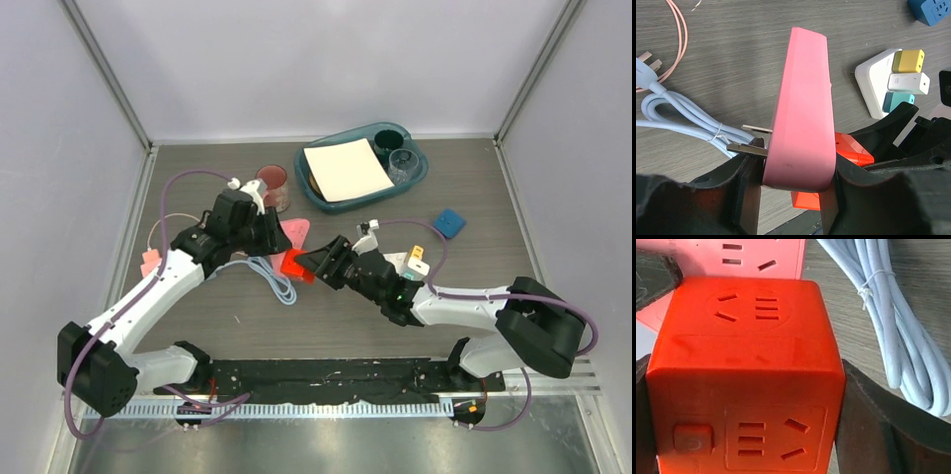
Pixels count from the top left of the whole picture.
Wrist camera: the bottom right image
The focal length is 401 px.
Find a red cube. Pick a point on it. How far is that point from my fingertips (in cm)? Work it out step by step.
Where the fingertips would meet: pixel (749, 370), depth ≈ 14.9 cm
Red cube: pixel (748, 384), depth ≈ 11.4 cm
Ahead = object depth - fingertip depth = 11.4 - 14.9 = -3.5 cm
Right of the fingertips ≈ 0.0 cm
Down from the fingertips ≈ 0.0 cm
Straight-line distance = √(ahead² + right² + down²) = √((-3.5)² + 0.0² + 0.0²) = 3.5 cm
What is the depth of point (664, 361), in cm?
11.4
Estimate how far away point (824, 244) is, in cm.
30.7
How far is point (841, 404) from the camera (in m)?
0.125
